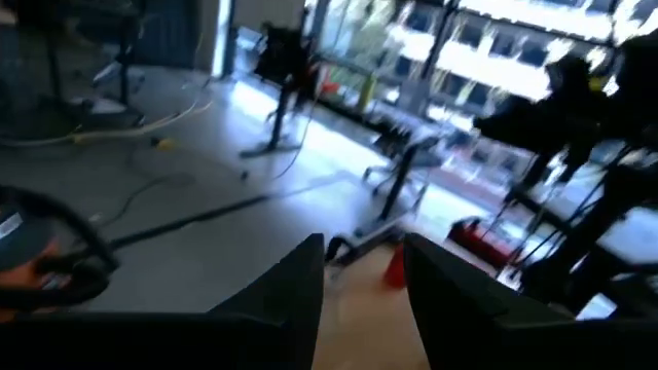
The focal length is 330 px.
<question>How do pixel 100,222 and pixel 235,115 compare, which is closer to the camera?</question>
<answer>Pixel 100,222</answer>
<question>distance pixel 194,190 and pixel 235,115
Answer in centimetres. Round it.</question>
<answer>About 172 cm</answer>
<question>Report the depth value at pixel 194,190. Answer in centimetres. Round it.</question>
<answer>About 237 cm</answer>
